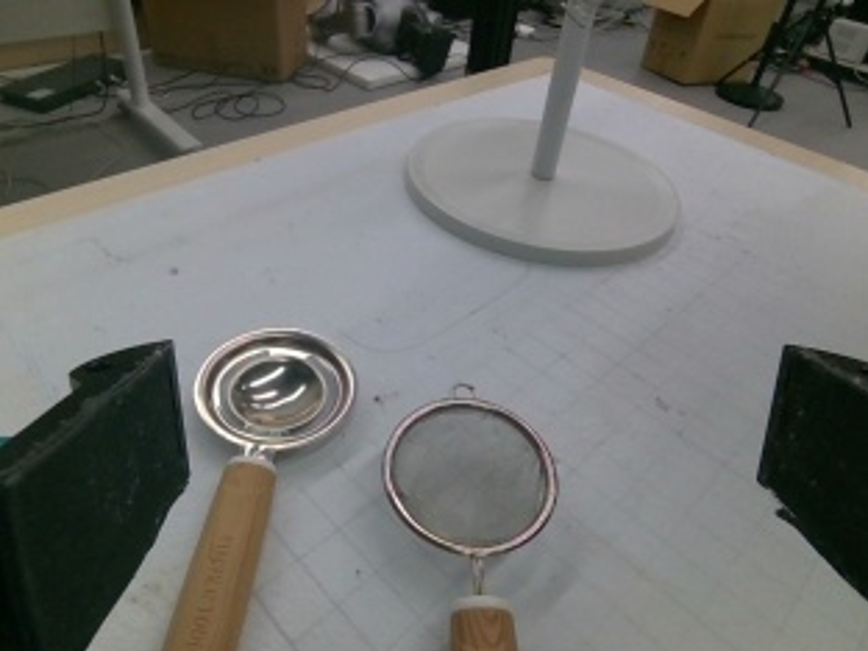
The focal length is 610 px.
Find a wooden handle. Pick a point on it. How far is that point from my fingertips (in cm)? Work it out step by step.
Where the fingertips would meet: at (467, 366), depth ~ 11.2 cm
Wooden handle: at (221, 577), depth ~ 20.4 cm
Forward = object depth - fingertip depth = 20.4 - 11.2 = 9.2 cm
Right of the fingertips ~ -7.5 cm
Down from the fingertips ~ 7.7 cm
Distance = sqrt(forward**2 + right**2 + down**2) = sqrt(9.2**2 + (-7.5)**2 + 7.7**2) = 14.1 cm
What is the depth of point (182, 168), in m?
0.46
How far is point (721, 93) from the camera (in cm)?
243.6
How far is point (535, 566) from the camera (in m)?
0.24
